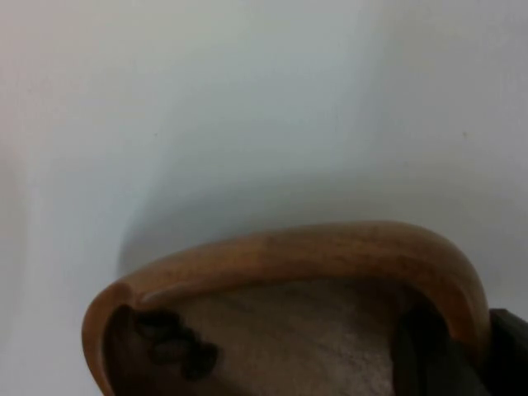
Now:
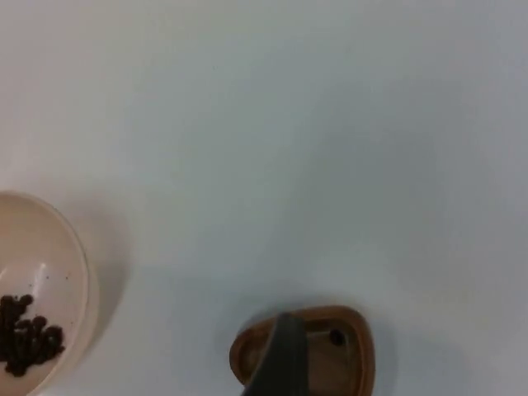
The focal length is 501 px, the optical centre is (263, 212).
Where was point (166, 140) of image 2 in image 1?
out of view
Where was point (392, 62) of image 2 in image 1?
out of view
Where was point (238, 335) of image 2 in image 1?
[126, 274]
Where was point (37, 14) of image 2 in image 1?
out of view
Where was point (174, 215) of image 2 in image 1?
out of view
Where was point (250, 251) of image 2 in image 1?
[123, 68]
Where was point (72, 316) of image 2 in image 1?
out of view
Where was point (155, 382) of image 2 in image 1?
out of view
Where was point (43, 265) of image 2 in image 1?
out of view
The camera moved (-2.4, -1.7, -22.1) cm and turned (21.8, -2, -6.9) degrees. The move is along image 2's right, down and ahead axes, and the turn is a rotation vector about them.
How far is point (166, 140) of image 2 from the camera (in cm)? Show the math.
Match in image 1: out of view, so can't triangulate
Depth: about 41.2 cm
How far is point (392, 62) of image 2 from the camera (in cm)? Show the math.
Match in image 1: out of view, so can't triangulate
Depth: about 40.5 cm
